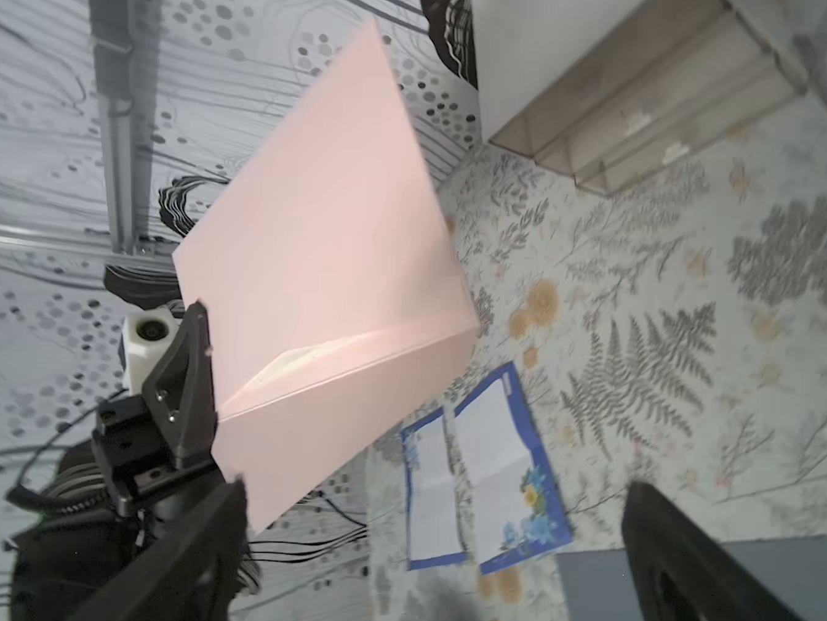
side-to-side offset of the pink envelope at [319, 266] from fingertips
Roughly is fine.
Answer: Left 5 cm
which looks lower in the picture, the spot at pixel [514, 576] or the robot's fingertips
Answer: The spot at pixel [514, 576]
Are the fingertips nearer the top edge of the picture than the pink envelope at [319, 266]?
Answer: No
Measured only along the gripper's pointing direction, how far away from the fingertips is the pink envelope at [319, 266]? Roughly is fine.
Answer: 10 cm
